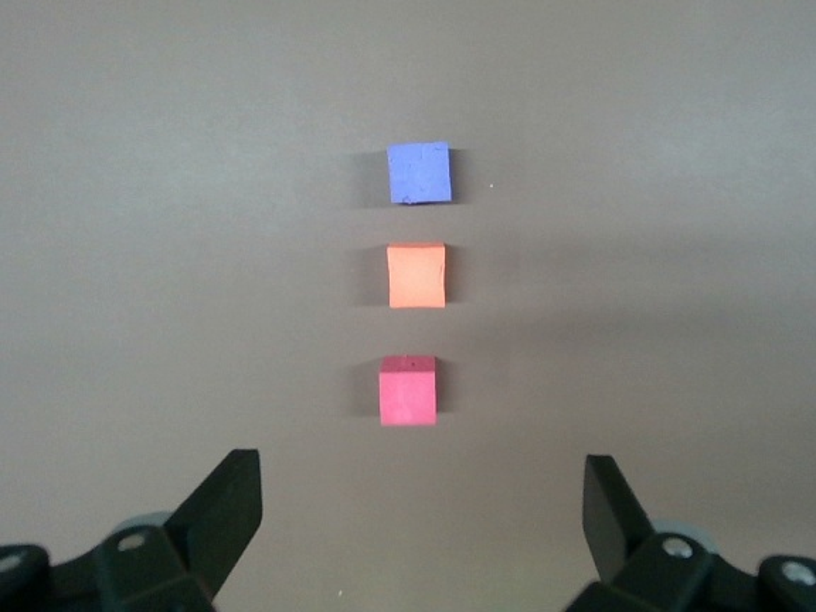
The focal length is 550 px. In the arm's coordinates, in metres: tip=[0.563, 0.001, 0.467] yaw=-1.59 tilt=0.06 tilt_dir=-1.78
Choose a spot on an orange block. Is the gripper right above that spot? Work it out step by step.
Orange block: pixel (414, 264)
Spot straight below the gripper: (426, 298)
Gap right in the image ≈ -0.012 m
Gap up in the image ≈ 0.037 m
Image right, in the arm's axes = (cos(yaw), sin(yaw)) = (cos(-1.59), sin(-1.59)) = (-0.019, -1.000)
Image up, in the arm's axes = (-sin(yaw), cos(yaw)) = (1.000, -0.019)
Move = gap right * image right + gap up * image up = -0.012 * (-0.019, -1.000) + 0.037 * (1.000, -0.019) = (0.037, 0.011) m
Goal = tip + move = (0.563, 0.001) + (0.037, 0.011) = (0.600, 0.012) m
Length of the move = sqrt(0.037^2 + 0.011^2) = 0.039 m
Lined up (within 0.02 m)? 0.039 >= 0.02, so no
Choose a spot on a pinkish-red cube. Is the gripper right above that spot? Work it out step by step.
Pinkish-red cube: pixel (407, 374)
Spot straight below the gripper: (426, 298)
Gap right in the image ≈ -0.022 m
Gap up in the image ≈ -0.080 m
Image right, in the arm's axes = (cos(yaw), sin(yaw)) = (cos(-1.59), sin(-1.59)) = (-0.019, -1.000)
Image up, in the arm's axes = (-sin(yaw), cos(yaw)) = (1.000, -0.019)
Move = gap right * image right + gap up * image up = -0.022 * (-0.019, -1.000) + (-0.080) * (1.000, -0.019) = (-0.080, 0.024) m
Goal = tip + move = (0.563, 0.001) + (-0.080, 0.024) = (0.483, 0.025) m
Length of the move = sqrt((-0.080)^2 + 0.024^2) = 0.084 m
Lined up (within 0.02 m)? 0.084 >= 0.02, so no
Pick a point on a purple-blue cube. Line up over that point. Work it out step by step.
Purple-blue cube: pixel (420, 166)
Spot straight below the gripper: (426, 298)
Gap right in the image ≈ -0.003 m
Gap up in the image ≈ 0.137 m
Image right, in the arm's axes = (cos(yaw), sin(yaw)) = (cos(-1.59), sin(-1.59)) = (-0.019, -1.000)
Image up, in the arm's axes = (-sin(yaw), cos(yaw)) = (1.000, -0.019)
Move = gap right * image right + gap up * image up = -0.003 * (-0.019, -1.000) + 0.137 * (1.000, -0.019) = (0.137, 0.000) m
Goal = tip + move = (0.563, 0.001) + (0.137, 0.000) = (0.700, 0.001) m
Length of the move = sqrt(0.137^2 + 0.000^2) = 0.137 m
Lined up before moving (within 0.02 m)? 0.137 >= 0.02, so no
